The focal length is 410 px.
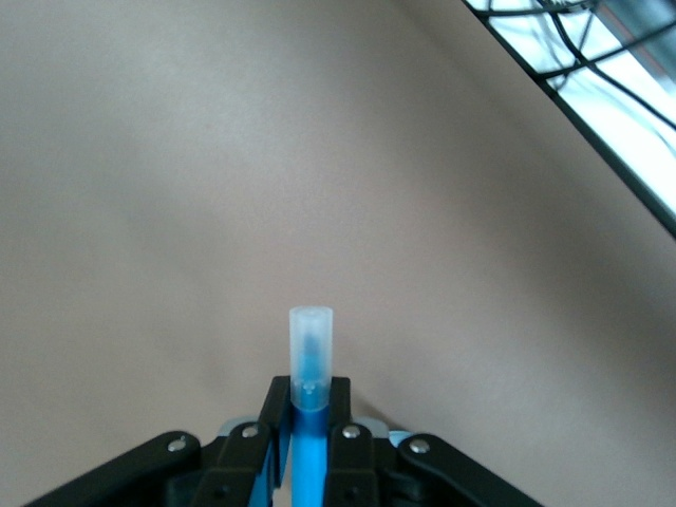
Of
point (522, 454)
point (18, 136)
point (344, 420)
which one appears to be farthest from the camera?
point (522, 454)

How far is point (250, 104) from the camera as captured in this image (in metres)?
0.30

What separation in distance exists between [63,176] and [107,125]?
0.162 feet

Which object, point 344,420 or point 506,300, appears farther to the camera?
point 506,300

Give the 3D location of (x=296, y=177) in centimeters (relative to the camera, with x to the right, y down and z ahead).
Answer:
(-3.3, -5.8, 30.7)

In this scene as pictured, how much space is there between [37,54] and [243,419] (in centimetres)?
32.0

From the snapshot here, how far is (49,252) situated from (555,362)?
39.6 centimetres

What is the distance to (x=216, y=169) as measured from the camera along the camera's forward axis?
30.4cm

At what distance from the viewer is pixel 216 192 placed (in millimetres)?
304

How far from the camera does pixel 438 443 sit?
0.11 meters

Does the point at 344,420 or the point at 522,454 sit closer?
the point at 344,420

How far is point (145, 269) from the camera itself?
0.30 meters

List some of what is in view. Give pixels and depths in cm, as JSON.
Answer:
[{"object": "blue marker", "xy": [311, 413], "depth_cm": 14.2}]

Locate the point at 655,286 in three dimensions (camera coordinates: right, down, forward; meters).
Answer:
(0.253, 0.025, 0.325)

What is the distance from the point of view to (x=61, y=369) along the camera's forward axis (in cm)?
30.1

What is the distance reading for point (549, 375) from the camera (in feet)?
1.06

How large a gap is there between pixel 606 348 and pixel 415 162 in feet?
0.70

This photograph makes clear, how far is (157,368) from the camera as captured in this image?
305 mm
